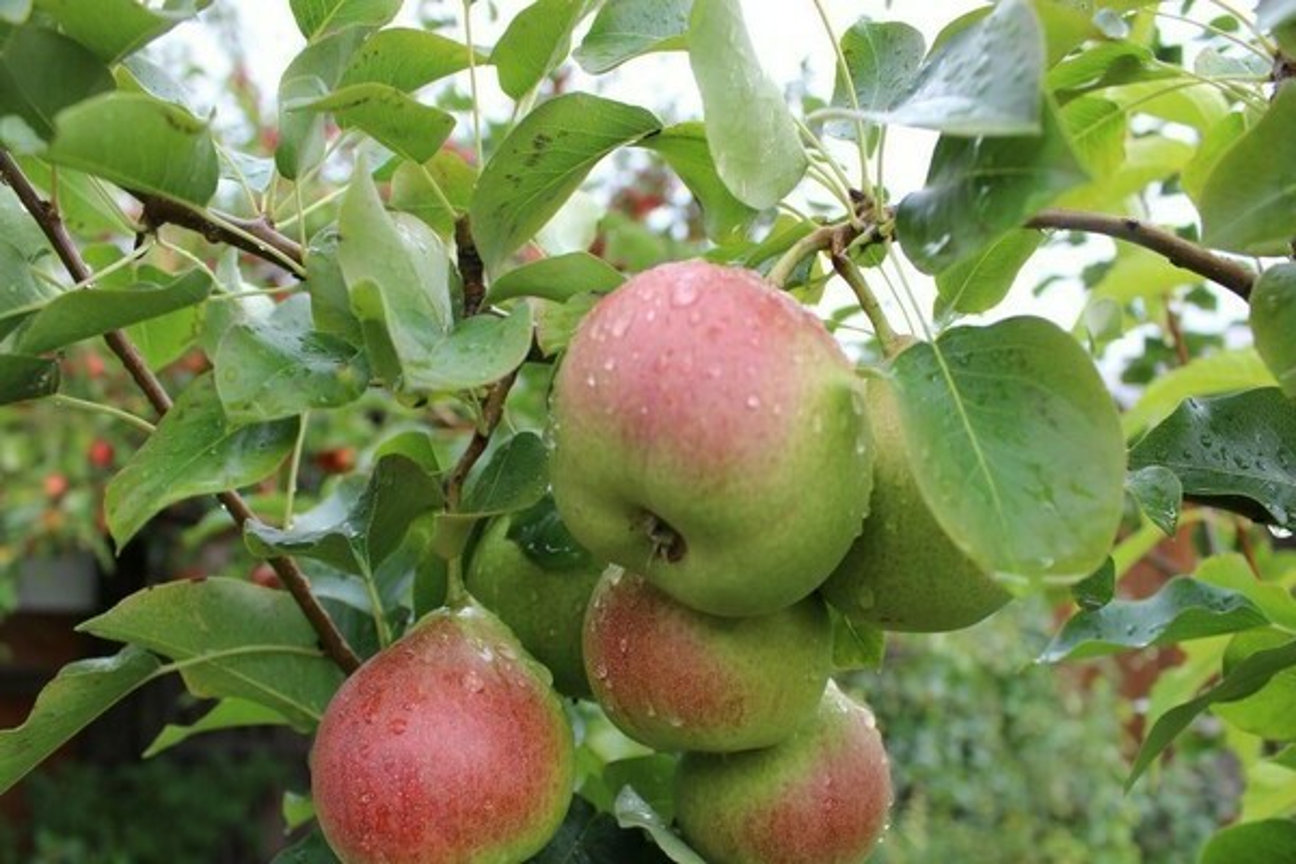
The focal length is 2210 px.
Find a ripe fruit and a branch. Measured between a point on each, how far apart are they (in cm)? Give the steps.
Ripe fruit: pixel (711, 439), depth ~ 46.7 cm
Branch: pixel (1154, 243), depth ~ 53.0 cm
Difference across the image ~ 11.8 cm
Depth difference = 53.0 - 46.7 = 6.3 cm
Distance = sqrt(difference across the image**2 + depth difference**2) = sqrt(11.8**2 + 6.3**2) = 13.4 cm
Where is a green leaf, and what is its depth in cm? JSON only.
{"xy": [1016, 446], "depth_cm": 46.4}
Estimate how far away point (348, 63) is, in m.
0.58
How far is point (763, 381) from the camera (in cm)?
46.9
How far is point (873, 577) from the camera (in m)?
0.51
